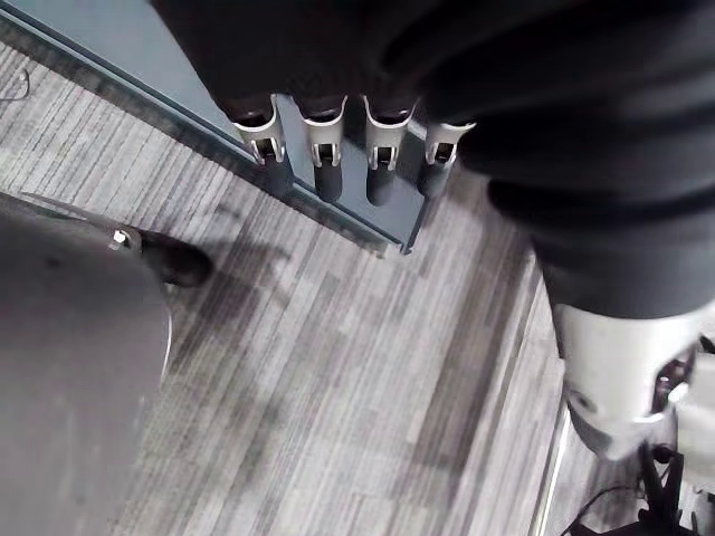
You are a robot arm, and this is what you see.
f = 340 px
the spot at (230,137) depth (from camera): 46.3 cm
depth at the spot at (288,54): 7.1 cm
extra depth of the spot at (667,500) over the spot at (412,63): 98.2 cm
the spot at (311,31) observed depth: 6.5 cm
